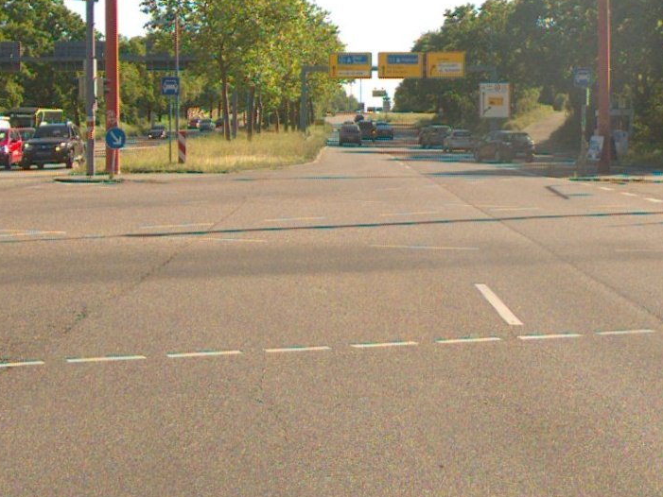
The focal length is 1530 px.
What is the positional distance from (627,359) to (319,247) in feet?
31.1

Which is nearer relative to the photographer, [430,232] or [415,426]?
[415,426]

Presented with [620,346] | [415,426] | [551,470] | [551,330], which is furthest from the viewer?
[551,330]

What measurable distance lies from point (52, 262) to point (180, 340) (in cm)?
660

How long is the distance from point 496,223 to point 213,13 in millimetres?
55211

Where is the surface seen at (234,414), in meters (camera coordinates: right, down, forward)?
(-0.54, 0.88, 8.60)

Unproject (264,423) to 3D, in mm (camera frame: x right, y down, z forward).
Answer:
(-361, 891, 8293)

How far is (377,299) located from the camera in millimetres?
14013

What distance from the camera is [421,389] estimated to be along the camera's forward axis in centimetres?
940

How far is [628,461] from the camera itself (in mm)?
7406

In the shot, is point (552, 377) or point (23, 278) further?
point (23, 278)

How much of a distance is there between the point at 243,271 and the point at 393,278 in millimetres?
1646

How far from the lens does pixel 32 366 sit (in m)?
10.3

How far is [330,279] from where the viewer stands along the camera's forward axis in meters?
15.7

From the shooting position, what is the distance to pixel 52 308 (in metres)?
13.2

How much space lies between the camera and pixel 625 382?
972cm

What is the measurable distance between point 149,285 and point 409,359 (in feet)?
16.5

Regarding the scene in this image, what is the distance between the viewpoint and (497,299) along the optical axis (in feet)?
46.2

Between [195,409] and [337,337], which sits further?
[337,337]

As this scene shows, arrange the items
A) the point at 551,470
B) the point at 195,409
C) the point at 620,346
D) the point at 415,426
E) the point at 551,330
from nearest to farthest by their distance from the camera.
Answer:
the point at 551,470
the point at 415,426
the point at 195,409
the point at 620,346
the point at 551,330

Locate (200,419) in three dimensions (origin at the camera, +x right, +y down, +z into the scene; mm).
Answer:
(-706, 880, 8382)

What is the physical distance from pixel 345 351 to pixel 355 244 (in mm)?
9318

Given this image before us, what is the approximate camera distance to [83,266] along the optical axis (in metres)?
17.0
